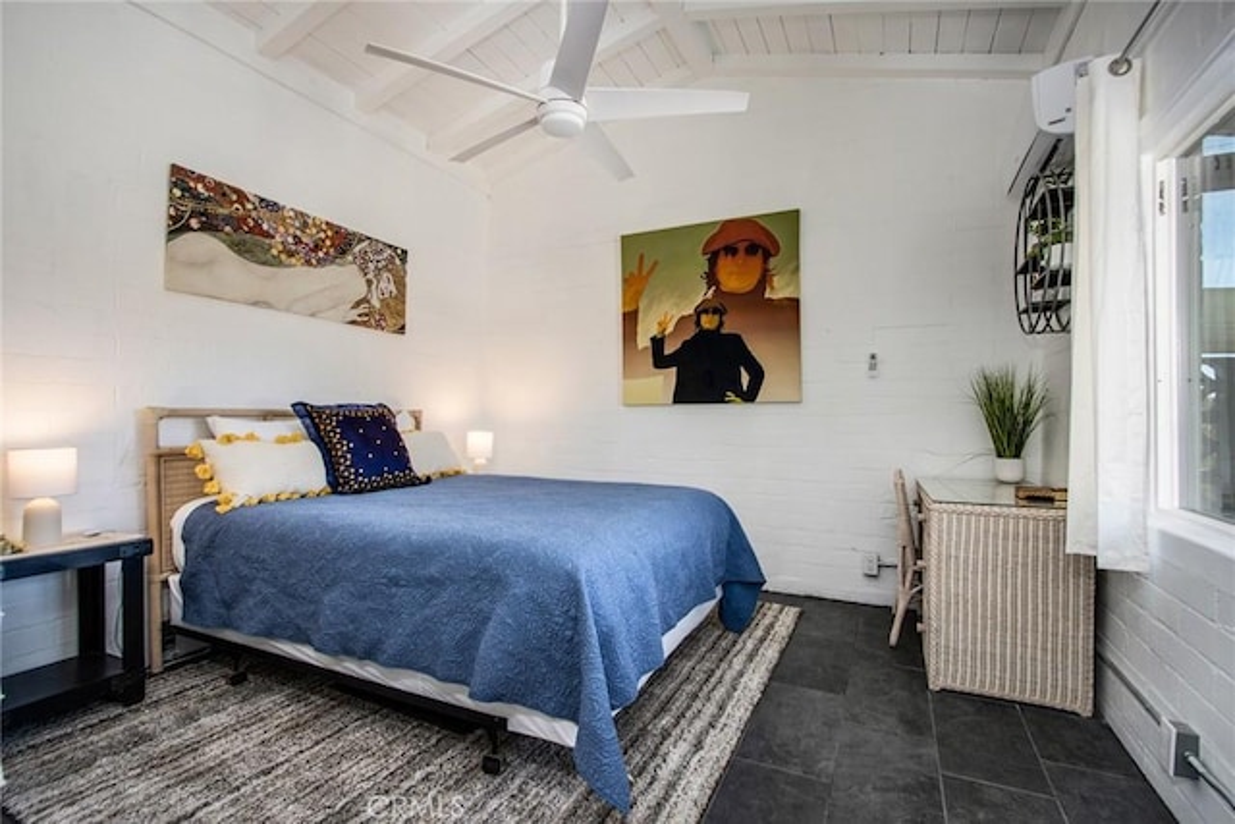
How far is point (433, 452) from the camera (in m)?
3.54
